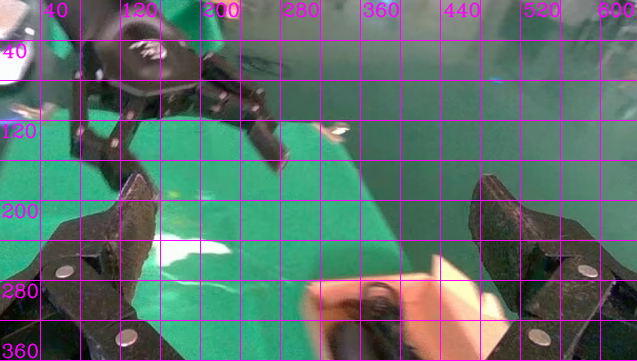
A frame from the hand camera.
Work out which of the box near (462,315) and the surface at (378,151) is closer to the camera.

The box near (462,315)

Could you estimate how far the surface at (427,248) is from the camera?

1666 millimetres

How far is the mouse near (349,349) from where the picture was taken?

558 millimetres

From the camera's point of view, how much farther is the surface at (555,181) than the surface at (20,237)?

1643 millimetres

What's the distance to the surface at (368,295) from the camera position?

624 millimetres

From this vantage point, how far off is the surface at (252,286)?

627 millimetres

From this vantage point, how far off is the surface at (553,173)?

2281 millimetres

